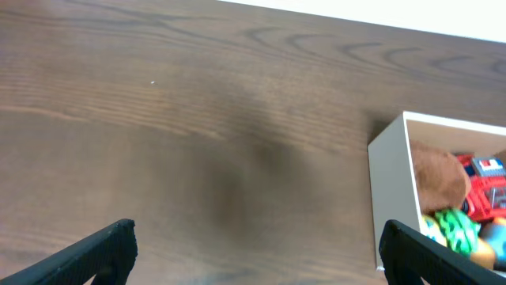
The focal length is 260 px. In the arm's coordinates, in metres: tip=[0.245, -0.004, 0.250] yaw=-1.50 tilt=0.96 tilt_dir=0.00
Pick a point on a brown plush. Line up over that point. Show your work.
Brown plush: pixel (443, 182)
Where the gripper would land: (233, 267)
Gap right in the picture ~ 0.251 m
Gap up in the picture ~ 0.092 m
Picture right, in the arm's axes = (cos(yaw), sin(yaw)) = (cos(-1.50), sin(-1.50)) = (0.071, -0.997)
Picture up, in the arm's axes = (-sin(yaw), cos(yaw)) = (0.997, 0.071)
Move = gap right * picture right + gap up * picture up = 0.251 * (0.071, -0.997) + 0.092 * (0.997, 0.071) = (0.110, -0.244) m
Target = tip + move = (0.245, -0.004) + (0.110, -0.244) = (0.355, -0.248) m
Distance to move = sqrt(0.110**2 + (-0.244)**2) = 0.268 m
Already lined up (within 0.02 m)? 0.268 >= 0.02, so no
